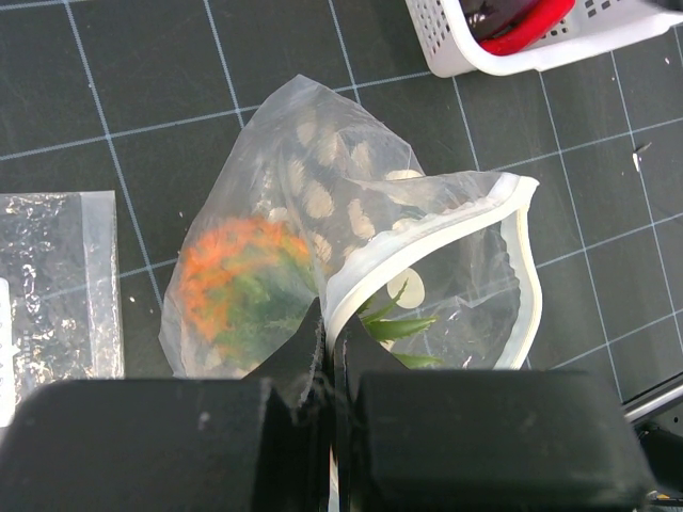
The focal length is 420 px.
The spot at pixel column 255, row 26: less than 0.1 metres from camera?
nope
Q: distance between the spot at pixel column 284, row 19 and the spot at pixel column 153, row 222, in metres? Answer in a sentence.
Taking depth into account, the spot at pixel column 284, row 19 and the spot at pixel column 153, row 222 are 0.210 metres apart.
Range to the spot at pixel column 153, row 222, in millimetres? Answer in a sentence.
The spot at pixel column 153, row 222 lies at roughly 335 millimetres from the camera.
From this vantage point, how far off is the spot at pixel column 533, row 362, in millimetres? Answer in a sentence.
From the lens, the spot at pixel column 533, row 362 is about 430 millimetres away.
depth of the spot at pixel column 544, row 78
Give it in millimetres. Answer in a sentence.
The spot at pixel column 544, row 78 has a depth from the camera of 441 millimetres.
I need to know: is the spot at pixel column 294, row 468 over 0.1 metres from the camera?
nope
